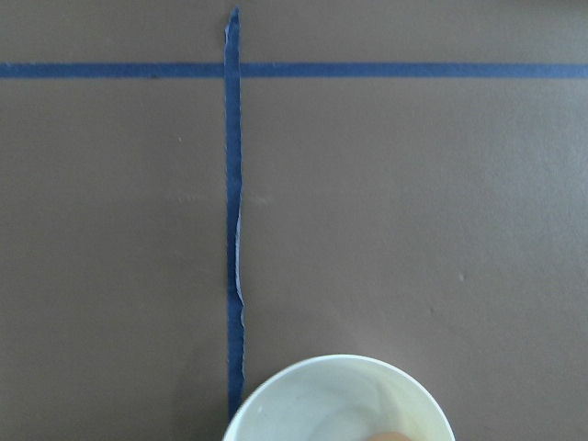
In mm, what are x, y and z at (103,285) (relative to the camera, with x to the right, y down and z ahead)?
(-118, 38, 264)

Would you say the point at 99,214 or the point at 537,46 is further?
the point at 537,46

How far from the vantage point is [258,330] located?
0.886 feet

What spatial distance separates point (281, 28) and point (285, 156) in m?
0.090

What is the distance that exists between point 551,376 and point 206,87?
0.299m

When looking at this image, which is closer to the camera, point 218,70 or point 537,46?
point 218,70

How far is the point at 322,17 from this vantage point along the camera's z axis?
29.4 cm

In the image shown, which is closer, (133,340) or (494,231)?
(133,340)

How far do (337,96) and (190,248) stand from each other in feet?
0.460

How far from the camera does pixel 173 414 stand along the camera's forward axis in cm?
26.0

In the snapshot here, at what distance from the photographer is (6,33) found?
274 mm

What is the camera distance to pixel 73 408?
256mm

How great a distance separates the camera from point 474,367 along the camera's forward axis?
280 millimetres

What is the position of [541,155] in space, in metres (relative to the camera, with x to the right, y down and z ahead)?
(0.172, -0.047, 0.298)

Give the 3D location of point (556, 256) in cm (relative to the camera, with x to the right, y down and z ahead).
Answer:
(17.9, 2.3, 29.2)

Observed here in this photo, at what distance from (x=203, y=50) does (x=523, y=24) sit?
0.229 meters

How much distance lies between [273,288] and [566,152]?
22.6 centimetres

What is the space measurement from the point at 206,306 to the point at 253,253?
44 mm

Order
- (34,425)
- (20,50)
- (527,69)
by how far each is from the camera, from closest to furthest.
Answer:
(34,425) → (20,50) → (527,69)

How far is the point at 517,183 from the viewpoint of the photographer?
294 mm

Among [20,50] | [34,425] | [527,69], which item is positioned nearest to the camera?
[34,425]

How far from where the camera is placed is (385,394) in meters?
0.265

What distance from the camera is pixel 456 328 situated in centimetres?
28.2
